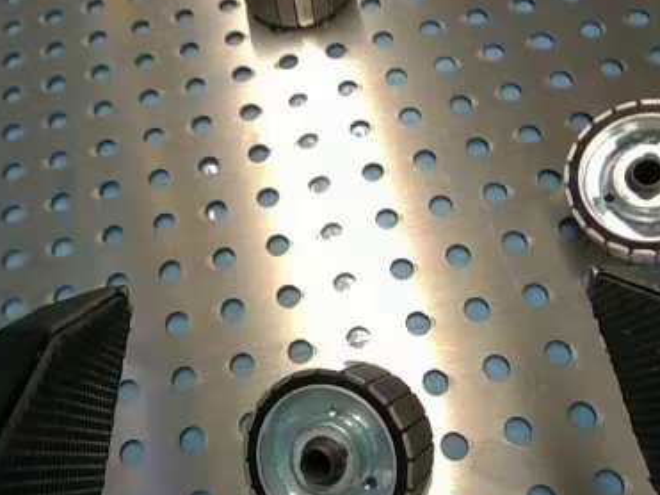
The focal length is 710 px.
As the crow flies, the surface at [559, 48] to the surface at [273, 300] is 12.0 centimeters.
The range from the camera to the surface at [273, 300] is 19.4 centimeters.
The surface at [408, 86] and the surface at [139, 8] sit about 10.3 centimeters from each other.
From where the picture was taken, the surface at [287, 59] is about 23.0 centimeters away.
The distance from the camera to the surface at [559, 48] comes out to 22.0 centimeters.
